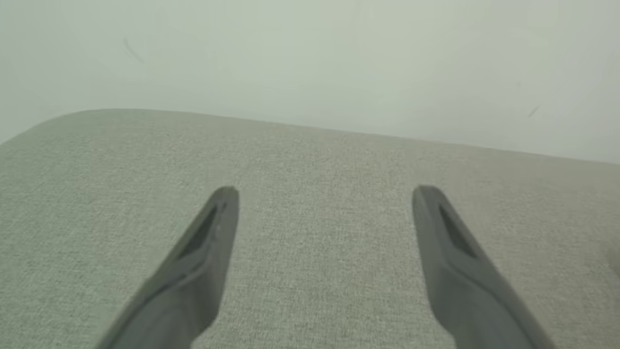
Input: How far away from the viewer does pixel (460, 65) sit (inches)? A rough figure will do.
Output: 24 inches.
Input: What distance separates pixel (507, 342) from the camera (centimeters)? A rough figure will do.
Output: That's 7 centimeters.
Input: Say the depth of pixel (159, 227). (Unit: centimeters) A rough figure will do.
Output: Around 30 centimeters.
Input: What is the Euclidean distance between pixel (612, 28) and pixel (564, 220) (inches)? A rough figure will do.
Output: Just about 15 inches.
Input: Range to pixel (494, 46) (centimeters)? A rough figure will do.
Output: I'd estimate 59 centimeters.
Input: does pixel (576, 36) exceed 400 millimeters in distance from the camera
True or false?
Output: True.
